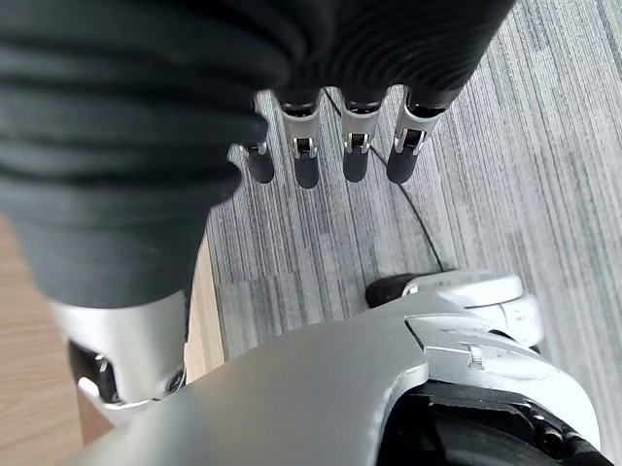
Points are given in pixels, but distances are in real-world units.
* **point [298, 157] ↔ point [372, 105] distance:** 6 cm.
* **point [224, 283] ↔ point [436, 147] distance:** 50 cm.
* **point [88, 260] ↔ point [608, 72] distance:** 85 cm.
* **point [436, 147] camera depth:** 59 cm.
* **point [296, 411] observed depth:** 9 cm.
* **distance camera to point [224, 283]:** 64 cm.
